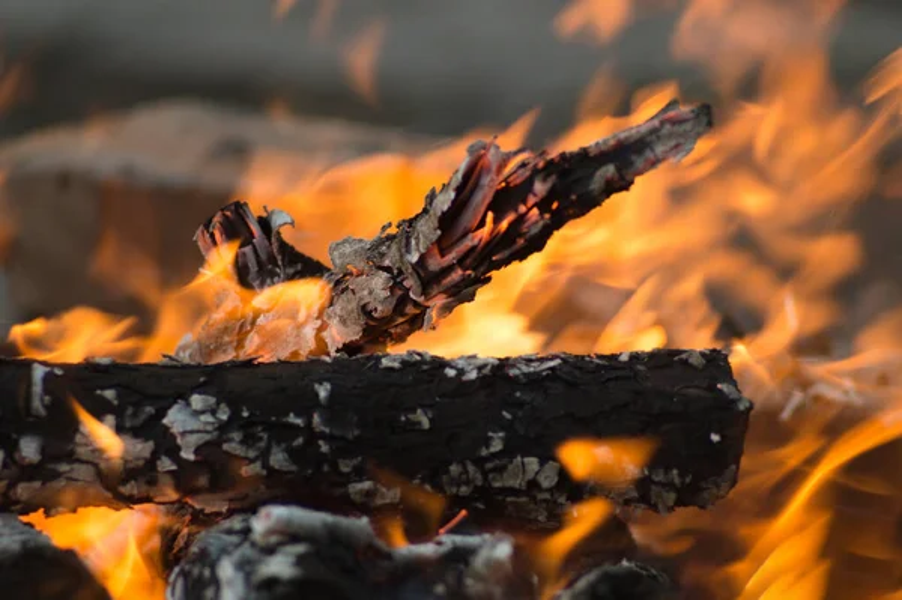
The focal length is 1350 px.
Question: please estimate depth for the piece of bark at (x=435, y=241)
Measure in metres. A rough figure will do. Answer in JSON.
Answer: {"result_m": 0.58}

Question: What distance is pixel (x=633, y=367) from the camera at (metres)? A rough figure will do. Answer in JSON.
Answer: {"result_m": 0.56}

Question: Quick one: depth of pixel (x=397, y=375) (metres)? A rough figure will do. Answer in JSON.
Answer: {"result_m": 0.55}

